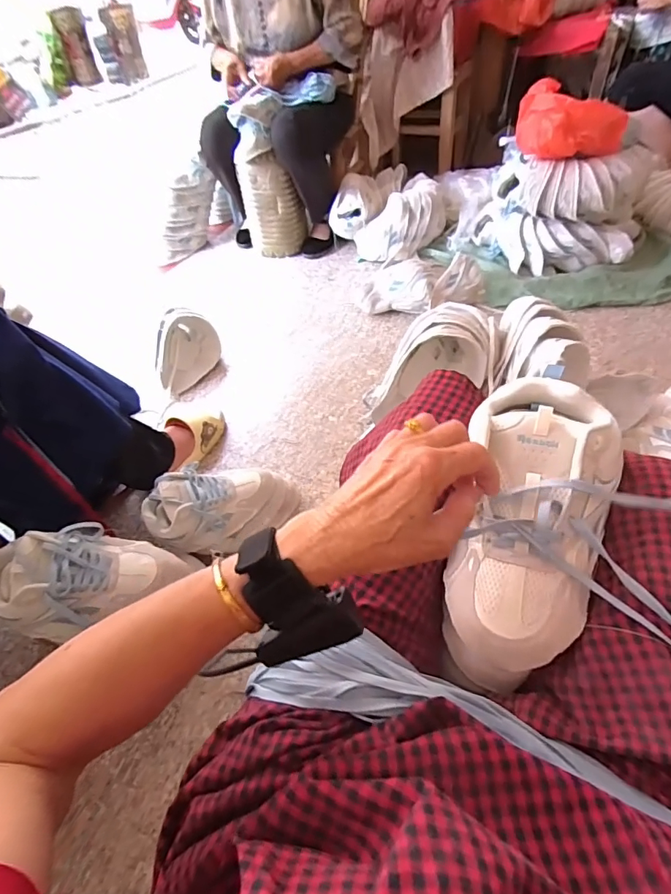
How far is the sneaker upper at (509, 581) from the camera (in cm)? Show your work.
Edges: (556, 380), (502, 695)
Actual span ≈ 26.4 cm
Span in the image = √((556 − 502)² + (695 − 380)²) = 320 px
Focal length ≈ 460 px
Depth = focal length × actual span / span in the image = 460 × 26.4 / 320 = 38.0 cm
